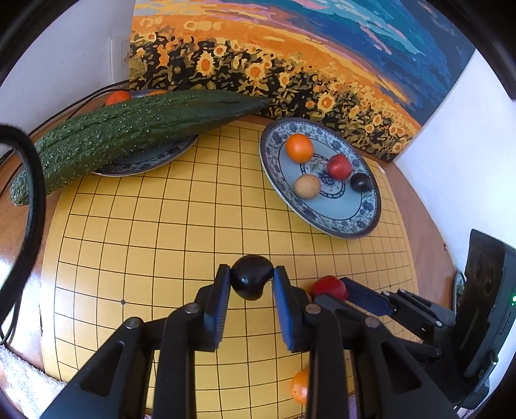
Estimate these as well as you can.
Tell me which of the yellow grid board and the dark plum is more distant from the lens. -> the yellow grid board
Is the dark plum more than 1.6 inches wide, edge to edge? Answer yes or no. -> no
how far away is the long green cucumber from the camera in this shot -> 4.9 inches
